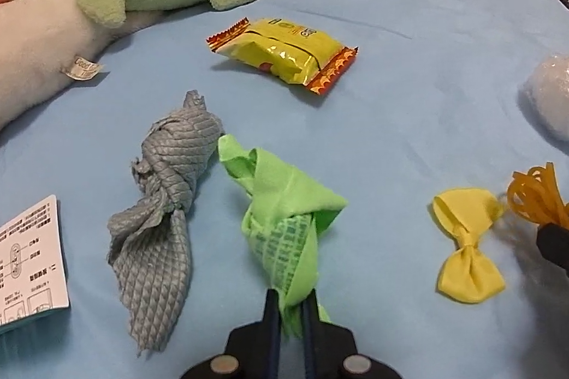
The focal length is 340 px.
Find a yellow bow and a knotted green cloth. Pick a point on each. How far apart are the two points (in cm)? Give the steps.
Yellow bow: at (466, 239), depth ≈ 14.9 cm
Knotted green cloth: at (283, 212), depth ≈ 11.6 cm
Gap in the image plane ≈ 9.0 cm
Depth gap = 14.9 - 11.6 = 3.3 cm
Straight-line distance = sqrt(gap in the image plane^2 + depth gap^2) = sqrt(9.0^2 + 3.3^2) = 9.6 cm
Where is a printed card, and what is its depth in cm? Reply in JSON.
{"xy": [18, 260], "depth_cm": 14.4}
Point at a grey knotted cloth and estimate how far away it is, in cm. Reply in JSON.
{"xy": [163, 212], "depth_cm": 14.2}
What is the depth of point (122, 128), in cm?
19.6
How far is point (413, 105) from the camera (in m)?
0.20
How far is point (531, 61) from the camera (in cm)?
23.7
